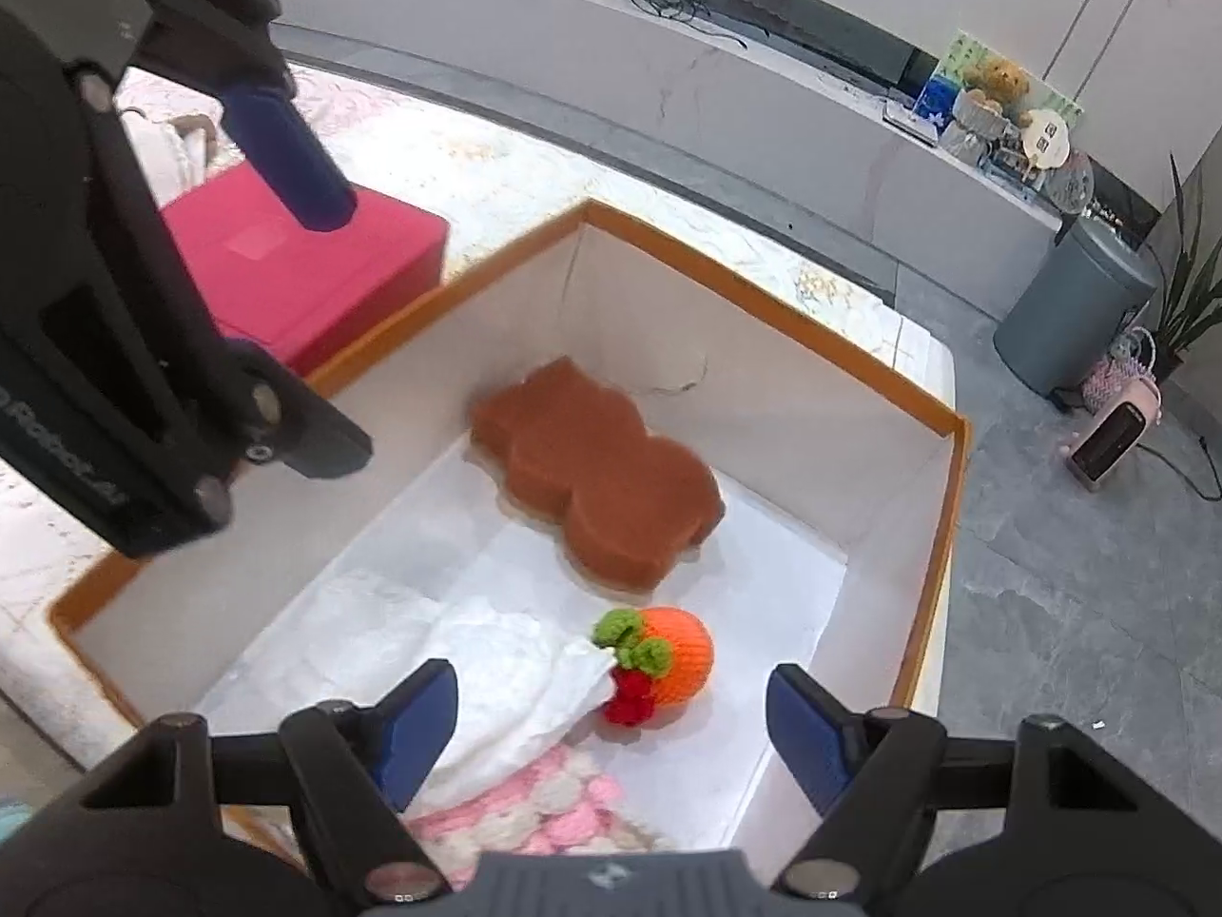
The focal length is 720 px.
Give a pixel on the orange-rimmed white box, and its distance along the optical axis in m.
950,475, 0.290 metres
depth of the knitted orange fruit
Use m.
Approx. 0.273 metres.
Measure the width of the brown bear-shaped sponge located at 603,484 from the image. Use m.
Approx. 0.075 metres.
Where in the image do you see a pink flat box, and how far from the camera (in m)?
284,265, 0.247 metres
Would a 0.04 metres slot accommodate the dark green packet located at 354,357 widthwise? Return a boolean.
I'd need a view that shows the dark green packet, and this one doesn't.
